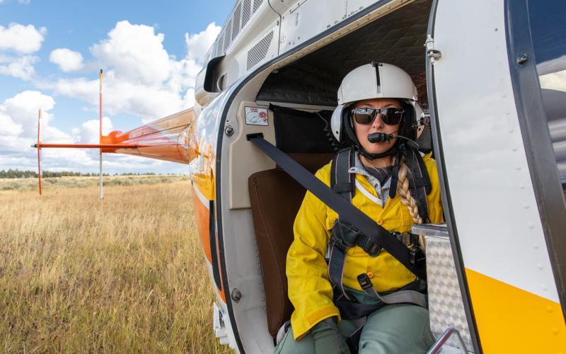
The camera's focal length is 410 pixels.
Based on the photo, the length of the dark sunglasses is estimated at 14.1 cm.
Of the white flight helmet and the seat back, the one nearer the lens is the white flight helmet.
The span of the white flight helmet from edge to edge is 23.8 cm.
